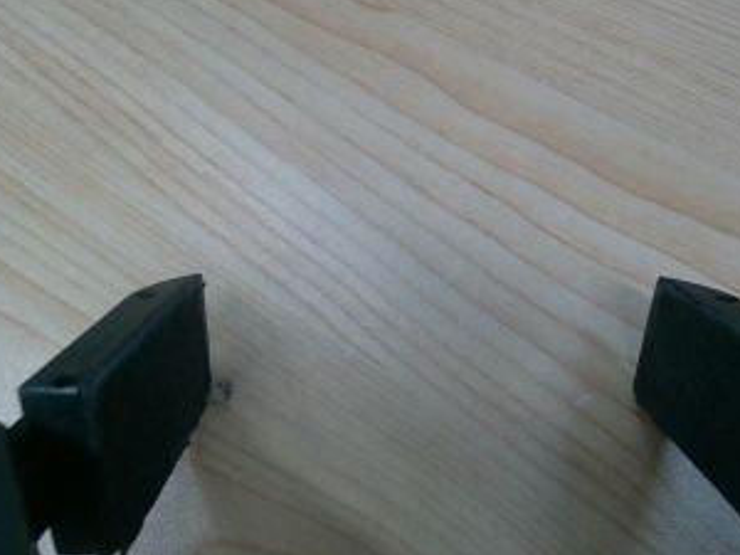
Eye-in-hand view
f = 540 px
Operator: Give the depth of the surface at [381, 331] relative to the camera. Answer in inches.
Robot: 4 inches.
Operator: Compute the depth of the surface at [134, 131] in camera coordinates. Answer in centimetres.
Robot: 13 centimetres.
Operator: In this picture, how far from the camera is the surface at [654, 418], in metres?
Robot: 0.09 metres.
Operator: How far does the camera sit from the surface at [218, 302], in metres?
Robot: 0.11 metres.
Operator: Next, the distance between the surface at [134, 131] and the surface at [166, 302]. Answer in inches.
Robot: 3 inches.
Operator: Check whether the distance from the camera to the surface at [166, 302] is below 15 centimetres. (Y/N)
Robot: Y.
